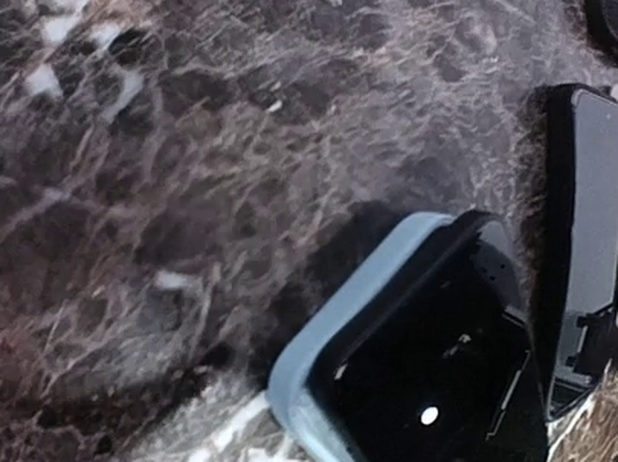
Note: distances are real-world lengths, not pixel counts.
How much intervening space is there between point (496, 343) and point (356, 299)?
0.05m

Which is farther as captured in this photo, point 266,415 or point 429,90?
point 429,90

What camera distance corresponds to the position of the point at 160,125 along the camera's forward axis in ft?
0.34

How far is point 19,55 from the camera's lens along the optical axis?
8.3cm

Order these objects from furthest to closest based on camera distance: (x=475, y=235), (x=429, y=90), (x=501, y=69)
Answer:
(x=501, y=69), (x=429, y=90), (x=475, y=235)

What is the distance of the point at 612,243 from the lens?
229 mm

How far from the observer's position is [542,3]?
0.20 metres

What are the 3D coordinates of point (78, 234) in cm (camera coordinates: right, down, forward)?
(-4.4, 0.1, 9.4)

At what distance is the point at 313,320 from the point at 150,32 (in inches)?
3.01

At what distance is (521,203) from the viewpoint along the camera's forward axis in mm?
191

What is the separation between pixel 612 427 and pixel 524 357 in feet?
0.77

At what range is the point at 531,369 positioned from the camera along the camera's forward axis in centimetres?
16.2

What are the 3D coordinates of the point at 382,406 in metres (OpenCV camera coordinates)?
(0.018, 0.043, 0.122)

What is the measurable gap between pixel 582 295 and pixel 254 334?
16.0 cm

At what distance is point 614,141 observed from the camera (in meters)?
0.22

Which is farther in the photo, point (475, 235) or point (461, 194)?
point (461, 194)

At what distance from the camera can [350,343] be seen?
115mm

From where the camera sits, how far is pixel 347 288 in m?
0.13

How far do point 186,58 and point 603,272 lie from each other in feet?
0.70

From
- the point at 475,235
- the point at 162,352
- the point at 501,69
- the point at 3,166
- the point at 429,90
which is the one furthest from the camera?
the point at 501,69

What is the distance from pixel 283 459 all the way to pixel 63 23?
116 mm

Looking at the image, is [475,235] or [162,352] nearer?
[162,352]

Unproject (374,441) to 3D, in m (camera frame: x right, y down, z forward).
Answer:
(0.016, 0.052, 0.122)
